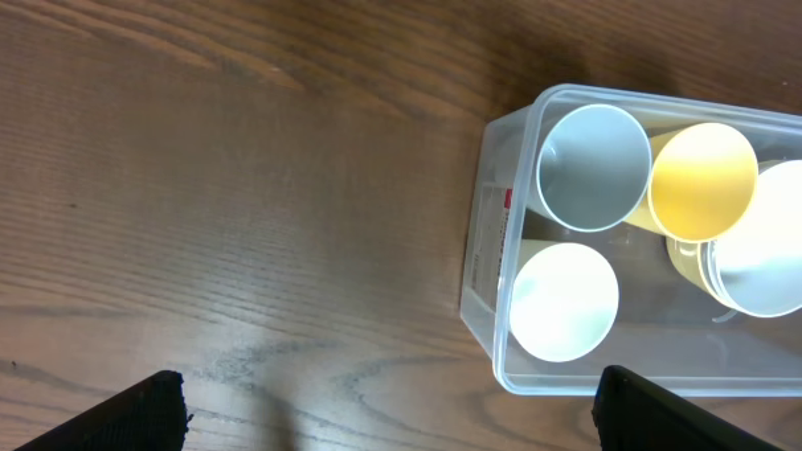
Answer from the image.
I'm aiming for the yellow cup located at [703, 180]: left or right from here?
right

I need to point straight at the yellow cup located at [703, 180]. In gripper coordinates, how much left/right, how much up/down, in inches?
right 8.7 inches, then down 0.8 inches

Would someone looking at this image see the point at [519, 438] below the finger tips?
yes

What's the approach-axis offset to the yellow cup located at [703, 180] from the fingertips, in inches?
8.2 inches

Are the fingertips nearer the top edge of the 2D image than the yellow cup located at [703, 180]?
no

